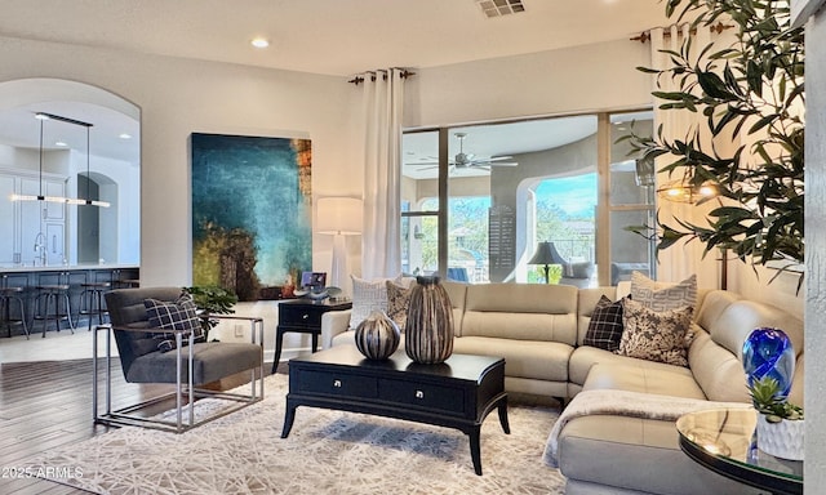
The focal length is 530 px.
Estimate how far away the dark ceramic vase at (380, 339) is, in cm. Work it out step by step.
Endpoints: (393, 320), (360, 353)
Physical size: about 28.4 cm
Size in the image = sqrt((393 - 360)^2 + (353 - 320)^2) = 47 px
Distance = focal length * physical size / size in the image = 530 * 28.4 / 47 = 320.3 cm
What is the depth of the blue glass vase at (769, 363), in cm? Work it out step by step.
Endpoints: (780, 329), (780, 399)
Physical size: about 21.7 cm
Size in the image = 399 - 329 = 70 px
Distance = focal length * physical size / size in the image = 530 * 21.7 / 70 = 164.3 cm
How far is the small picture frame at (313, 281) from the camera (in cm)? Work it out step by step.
Endpoints: (300, 280), (326, 280)
Physical size: about 25.9 cm
Size in the image = 326 - 300 = 26 px
Distance = focal length * physical size / size in the image = 530 * 25.9 / 26 = 528.0 cm
